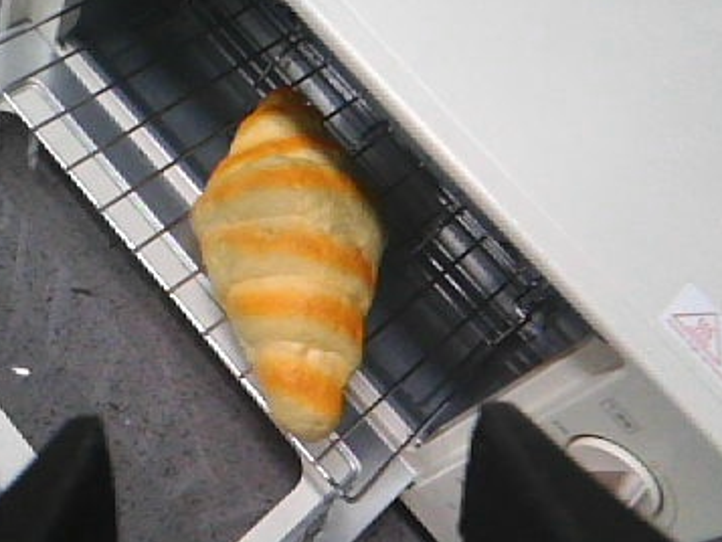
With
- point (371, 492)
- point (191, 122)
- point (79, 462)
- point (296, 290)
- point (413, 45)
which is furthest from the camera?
point (191, 122)

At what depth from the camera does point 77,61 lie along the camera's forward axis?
1.556 feet

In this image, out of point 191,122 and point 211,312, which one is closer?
point 211,312

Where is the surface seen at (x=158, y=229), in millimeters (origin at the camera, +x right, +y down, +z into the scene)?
(-95, -19, 458)

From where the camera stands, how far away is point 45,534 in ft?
0.275

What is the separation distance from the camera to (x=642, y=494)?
34.7cm

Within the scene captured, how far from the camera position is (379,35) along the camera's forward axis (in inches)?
13.12

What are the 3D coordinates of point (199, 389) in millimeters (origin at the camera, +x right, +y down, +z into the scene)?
(-78, 57, 474)

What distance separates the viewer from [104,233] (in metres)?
0.488

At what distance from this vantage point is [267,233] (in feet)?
1.257

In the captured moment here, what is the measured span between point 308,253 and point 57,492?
0.958 feet

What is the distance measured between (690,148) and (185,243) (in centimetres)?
22.3

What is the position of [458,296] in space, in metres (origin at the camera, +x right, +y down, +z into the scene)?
(0.048, 0.012, 0.498)

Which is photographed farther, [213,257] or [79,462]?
[213,257]

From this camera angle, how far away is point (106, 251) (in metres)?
0.484

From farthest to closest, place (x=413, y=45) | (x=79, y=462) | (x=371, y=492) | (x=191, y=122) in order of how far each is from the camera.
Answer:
(x=191, y=122), (x=371, y=492), (x=413, y=45), (x=79, y=462)

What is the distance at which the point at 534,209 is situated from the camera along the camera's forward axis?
12.83 inches

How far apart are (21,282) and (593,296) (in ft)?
0.890

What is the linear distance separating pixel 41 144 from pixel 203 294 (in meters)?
0.124

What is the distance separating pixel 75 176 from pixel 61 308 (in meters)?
0.063

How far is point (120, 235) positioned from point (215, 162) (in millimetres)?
66

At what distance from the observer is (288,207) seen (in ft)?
1.258

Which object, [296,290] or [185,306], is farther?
[185,306]
